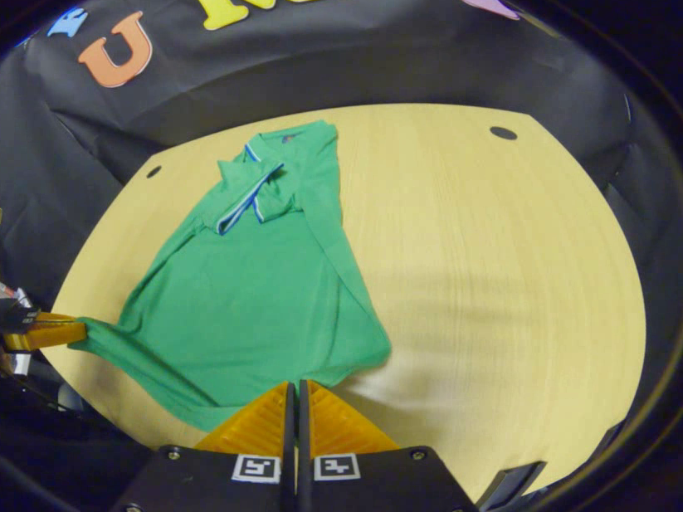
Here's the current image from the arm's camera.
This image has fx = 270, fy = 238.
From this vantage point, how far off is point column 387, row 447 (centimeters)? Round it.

7 centimetres

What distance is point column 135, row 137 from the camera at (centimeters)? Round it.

60 centimetres

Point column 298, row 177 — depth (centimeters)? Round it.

38 centimetres

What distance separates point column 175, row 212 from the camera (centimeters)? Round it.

40 centimetres

